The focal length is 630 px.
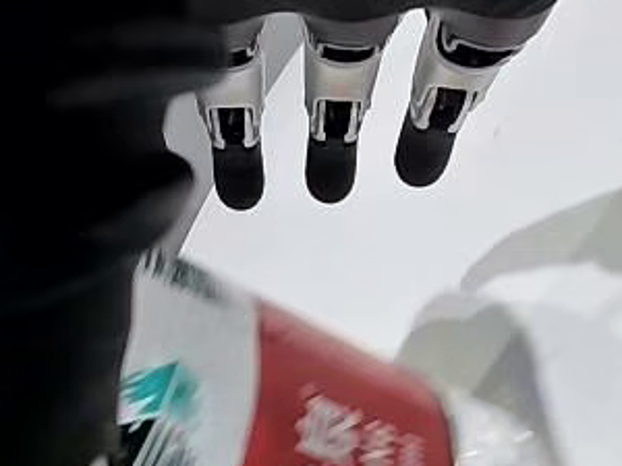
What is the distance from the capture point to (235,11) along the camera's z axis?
0.250 ft

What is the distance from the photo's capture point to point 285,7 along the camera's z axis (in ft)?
0.262

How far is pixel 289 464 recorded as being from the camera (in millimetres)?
100

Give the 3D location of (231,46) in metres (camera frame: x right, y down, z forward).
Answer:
(-0.014, -0.032, 0.105)

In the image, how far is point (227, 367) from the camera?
0.097 m

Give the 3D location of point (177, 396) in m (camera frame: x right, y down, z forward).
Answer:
(-0.020, 0.024, 0.092)

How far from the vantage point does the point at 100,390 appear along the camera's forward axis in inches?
2.45

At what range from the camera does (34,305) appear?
52 millimetres

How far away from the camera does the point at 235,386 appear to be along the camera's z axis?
97 mm

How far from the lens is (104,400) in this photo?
64 millimetres

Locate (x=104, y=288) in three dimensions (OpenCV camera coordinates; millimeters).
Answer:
(-19, 5, 57)

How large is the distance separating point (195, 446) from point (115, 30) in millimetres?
66

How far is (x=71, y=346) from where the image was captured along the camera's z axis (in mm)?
57
